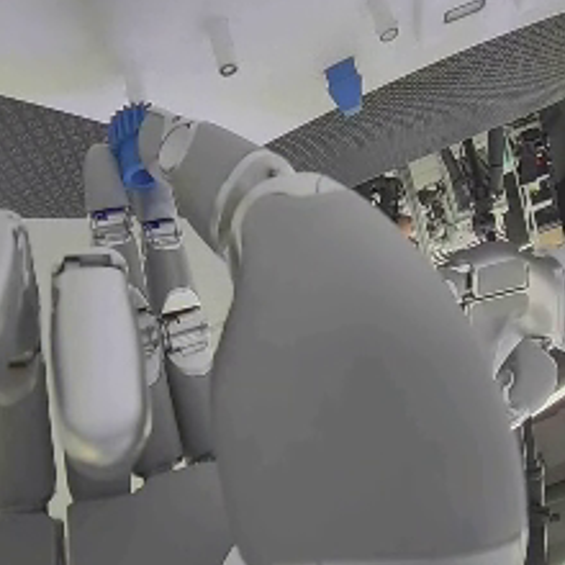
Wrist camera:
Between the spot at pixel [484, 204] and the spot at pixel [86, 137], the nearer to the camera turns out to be the spot at pixel [86, 137].
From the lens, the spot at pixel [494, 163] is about 64.3 centimetres away.
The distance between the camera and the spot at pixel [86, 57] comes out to 11.4 centimetres.
